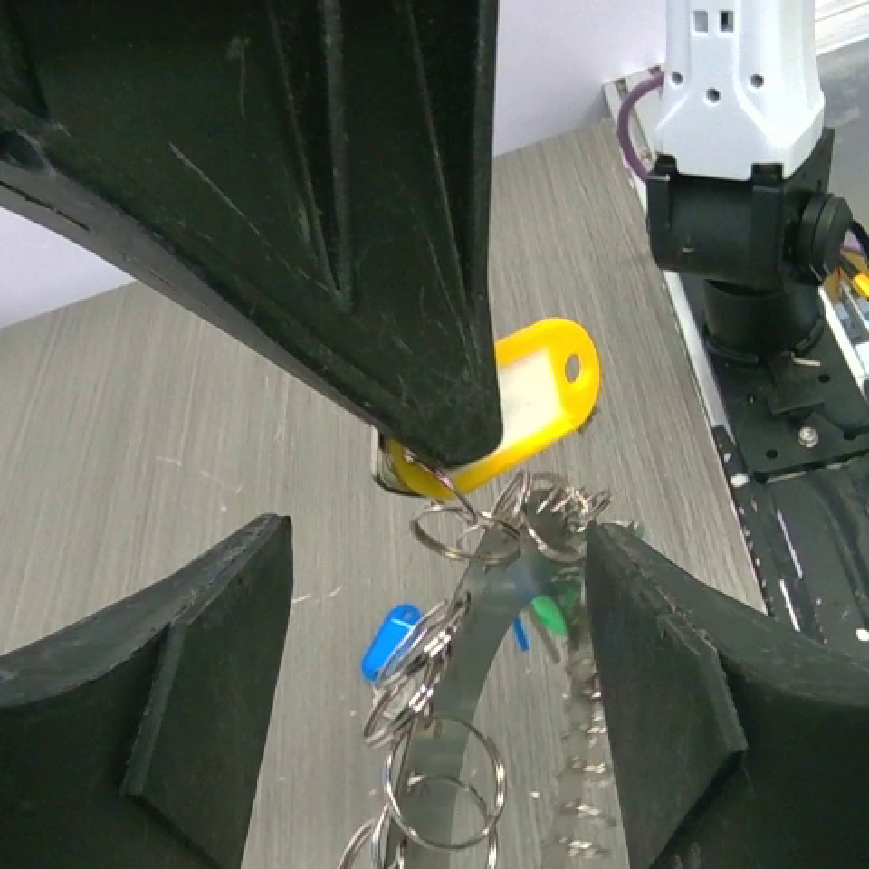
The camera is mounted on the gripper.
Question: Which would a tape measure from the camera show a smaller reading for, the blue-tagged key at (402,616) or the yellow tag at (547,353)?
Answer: the yellow tag

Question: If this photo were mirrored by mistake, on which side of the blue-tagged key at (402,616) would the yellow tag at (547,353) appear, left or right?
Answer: left

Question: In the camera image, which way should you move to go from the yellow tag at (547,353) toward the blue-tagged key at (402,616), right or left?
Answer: left

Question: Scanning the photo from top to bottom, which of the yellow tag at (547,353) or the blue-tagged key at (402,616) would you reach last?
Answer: the blue-tagged key

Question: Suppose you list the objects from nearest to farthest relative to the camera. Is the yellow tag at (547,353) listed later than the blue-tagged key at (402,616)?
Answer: no

